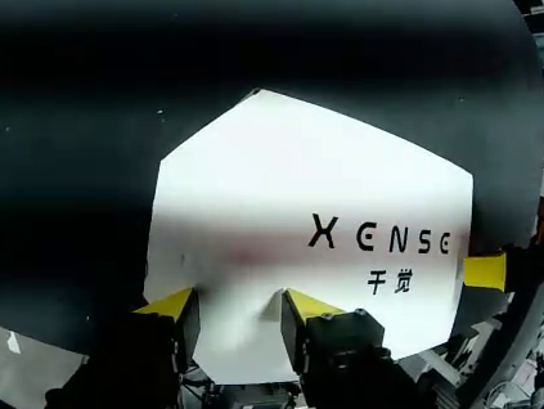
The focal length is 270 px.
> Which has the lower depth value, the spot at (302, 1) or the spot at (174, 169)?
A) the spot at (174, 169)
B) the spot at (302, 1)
A) the spot at (174, 169)
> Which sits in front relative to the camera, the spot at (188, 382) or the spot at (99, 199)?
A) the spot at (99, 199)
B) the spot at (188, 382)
A) the spot at (99, 199)
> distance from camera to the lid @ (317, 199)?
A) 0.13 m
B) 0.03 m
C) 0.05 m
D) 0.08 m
A) 0.13 m
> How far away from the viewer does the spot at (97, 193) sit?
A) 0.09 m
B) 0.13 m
B) 0.13 m
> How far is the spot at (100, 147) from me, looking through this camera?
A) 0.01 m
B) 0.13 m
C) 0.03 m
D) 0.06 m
B) 0.13 m
